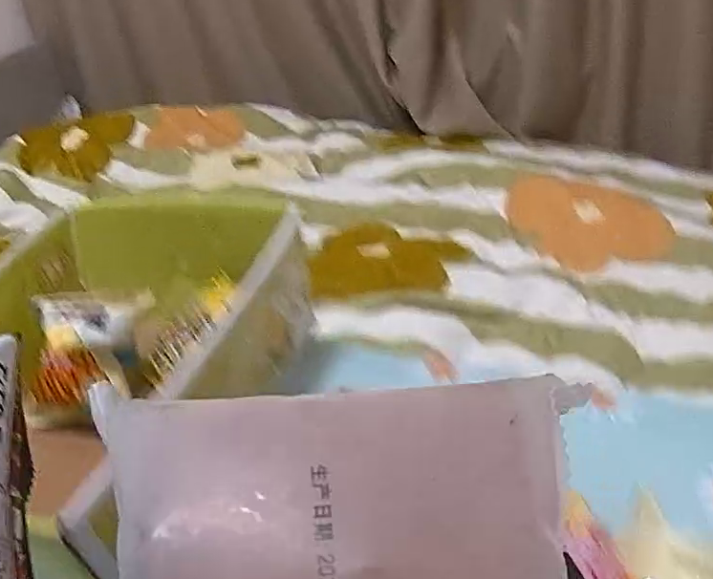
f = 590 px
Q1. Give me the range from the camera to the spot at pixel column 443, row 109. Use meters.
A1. 1.269 m.

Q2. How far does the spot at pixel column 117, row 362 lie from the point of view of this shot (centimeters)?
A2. 43.4 cm.

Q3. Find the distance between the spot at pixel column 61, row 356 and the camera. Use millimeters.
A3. 414 mm.

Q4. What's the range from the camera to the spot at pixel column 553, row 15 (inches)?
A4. 45.1 in.

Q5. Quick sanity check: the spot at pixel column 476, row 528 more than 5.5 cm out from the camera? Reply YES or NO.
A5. YES.

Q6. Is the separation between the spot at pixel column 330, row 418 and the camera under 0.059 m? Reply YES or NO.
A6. NO.

